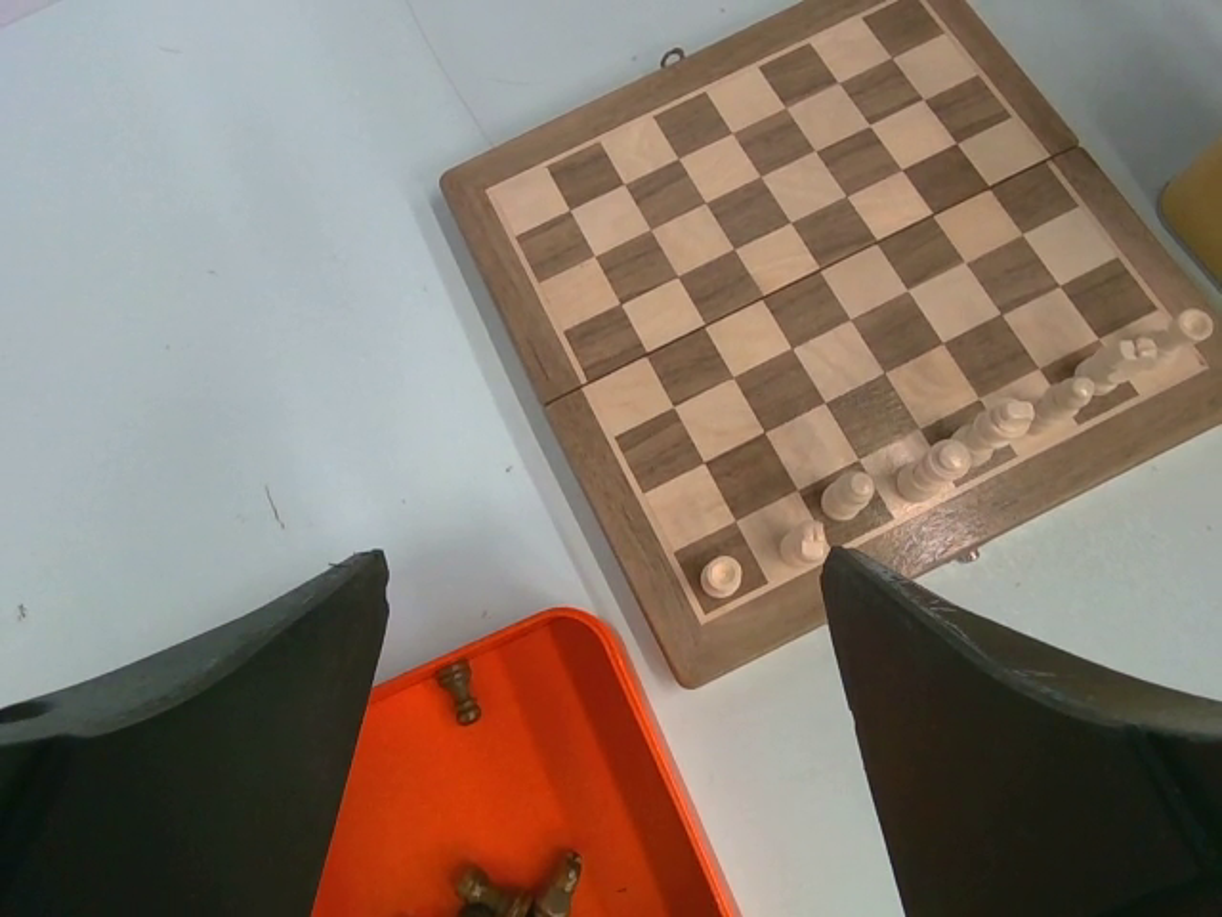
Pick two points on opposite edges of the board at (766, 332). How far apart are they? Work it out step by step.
True size ≈ 28.3 cm
Edges: (561, 435), (1093, 168)
Size in the image = √((1093 − 561)² + (435 − 168)²) = 595 px
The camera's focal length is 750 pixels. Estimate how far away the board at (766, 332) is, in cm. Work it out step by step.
Distance from the camera = focal length × true size ÷ size in the image = 750 × 28.3 ÷ 595 = 35.7 cm
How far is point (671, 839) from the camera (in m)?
0.316
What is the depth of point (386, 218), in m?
0.411
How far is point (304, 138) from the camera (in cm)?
42.9
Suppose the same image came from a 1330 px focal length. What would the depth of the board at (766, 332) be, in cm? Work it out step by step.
Distance from the camera = focal length × true size ÷ size in the image = 1330 × 28.3 ÷ 595 = 63.3 cm
